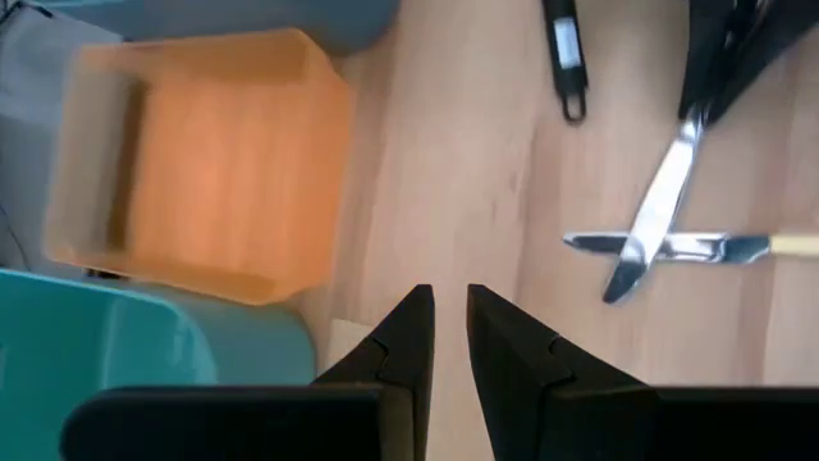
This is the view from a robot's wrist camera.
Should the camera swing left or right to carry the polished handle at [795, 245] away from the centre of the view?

left

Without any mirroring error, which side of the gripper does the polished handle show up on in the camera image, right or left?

right

